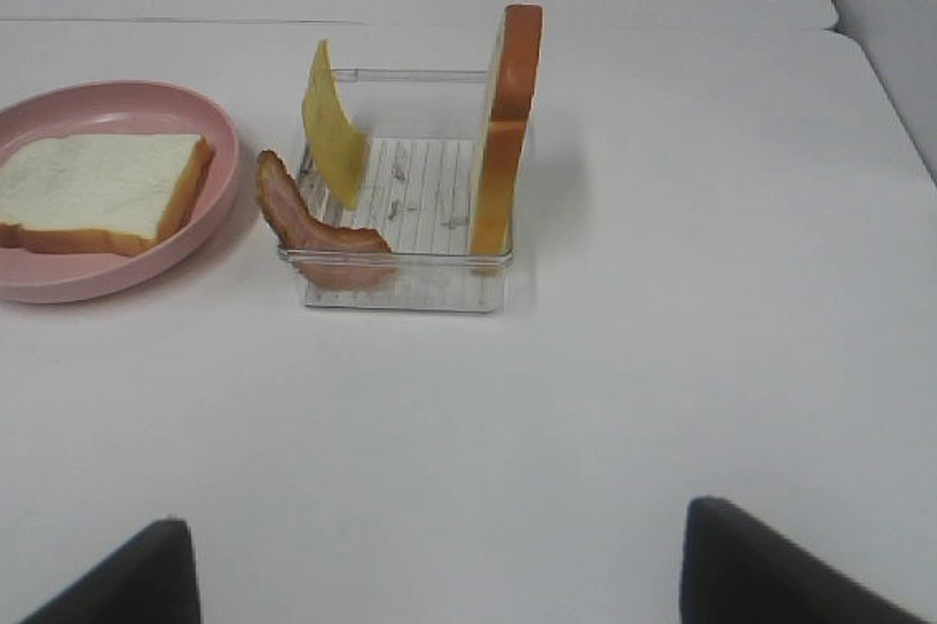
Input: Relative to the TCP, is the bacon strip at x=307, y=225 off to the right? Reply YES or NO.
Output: NO
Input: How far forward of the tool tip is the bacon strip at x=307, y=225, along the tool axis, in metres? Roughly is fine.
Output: 0.35 m
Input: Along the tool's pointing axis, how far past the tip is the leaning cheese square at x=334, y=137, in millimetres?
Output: 444 mm
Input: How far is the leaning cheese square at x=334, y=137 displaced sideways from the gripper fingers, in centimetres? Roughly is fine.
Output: 5 cm to the left
